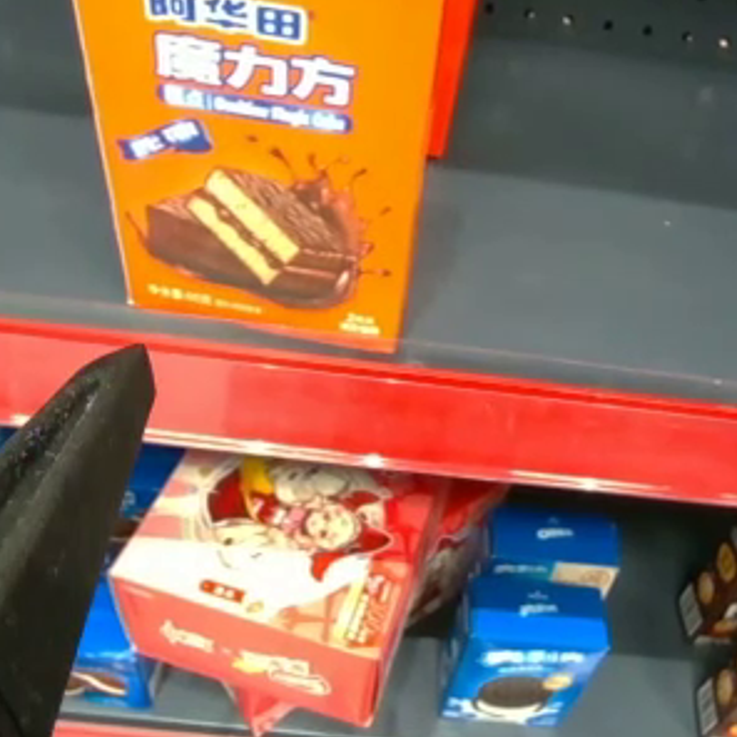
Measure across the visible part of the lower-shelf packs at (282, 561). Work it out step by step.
Actual size ≈ 15.7 cm
Opposite edges: (159, 495), (403, 627)
Size in pixels = √((403 - 159)² + (627 - 495)²) = 277 px
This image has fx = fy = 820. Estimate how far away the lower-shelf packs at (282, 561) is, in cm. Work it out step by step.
Depth = focal length · actual size / size in pixels = 820 · 15.7 / 277 = 46.5 cm
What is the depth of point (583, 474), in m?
0.318
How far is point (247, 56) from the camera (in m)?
0.222
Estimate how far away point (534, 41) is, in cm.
48.4
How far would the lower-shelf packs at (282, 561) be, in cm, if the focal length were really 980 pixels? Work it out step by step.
Depth = focal length · actual size / size in pixels = 980 · 15.7 / 277 = 55.5 cm
